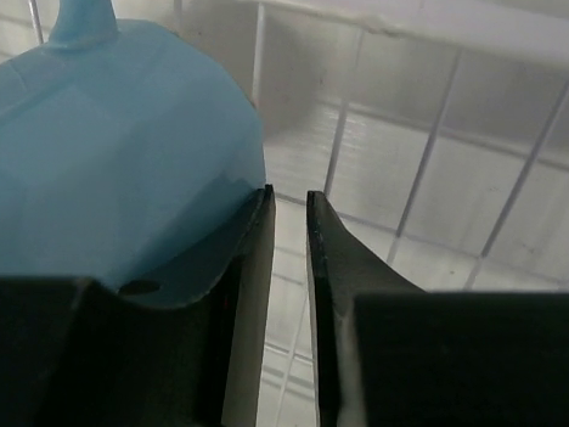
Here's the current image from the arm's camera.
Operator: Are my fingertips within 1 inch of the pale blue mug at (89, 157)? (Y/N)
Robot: N.
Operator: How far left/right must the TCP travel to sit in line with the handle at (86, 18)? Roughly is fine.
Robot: 2 inches left.
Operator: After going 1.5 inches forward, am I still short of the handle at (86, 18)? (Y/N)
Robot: N.
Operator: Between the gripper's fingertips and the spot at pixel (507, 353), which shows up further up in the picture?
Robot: The gripper's fingertips.
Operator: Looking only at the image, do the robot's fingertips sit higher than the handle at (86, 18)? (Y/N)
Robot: N.
